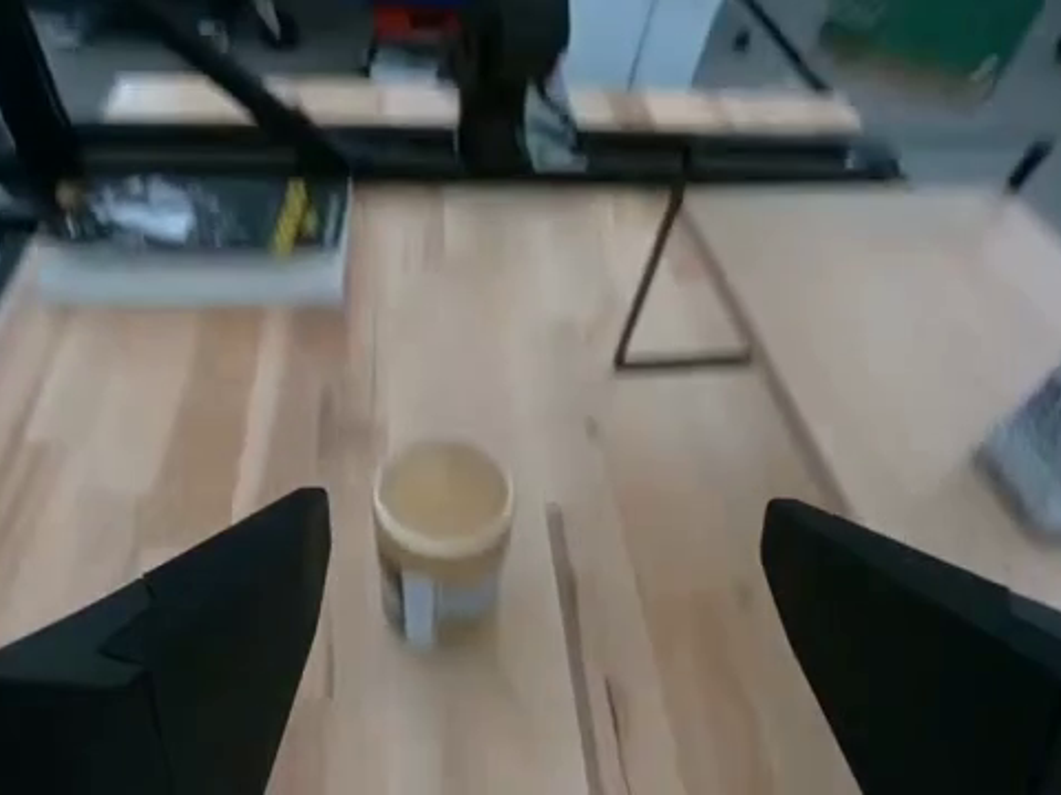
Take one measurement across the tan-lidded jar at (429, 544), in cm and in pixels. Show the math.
Physical size ~ 5.3 cm
Edge pixels: (376, 544), (507, 544)
Apparent size = 507 - 376 = 131 px
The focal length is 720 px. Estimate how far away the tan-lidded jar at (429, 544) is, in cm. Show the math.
Distance from the camera = focal length * physical size / apparent size = 720 * 5.3 / 131 = 29.1 cm
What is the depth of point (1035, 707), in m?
0.06
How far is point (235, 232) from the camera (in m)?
0.53
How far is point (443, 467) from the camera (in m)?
0.30
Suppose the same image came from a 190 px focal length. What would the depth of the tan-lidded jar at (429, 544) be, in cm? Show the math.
Distance from the camera = focal length * physical size / apparent size = 190 * 5.3 / 131 = 7.7 cm
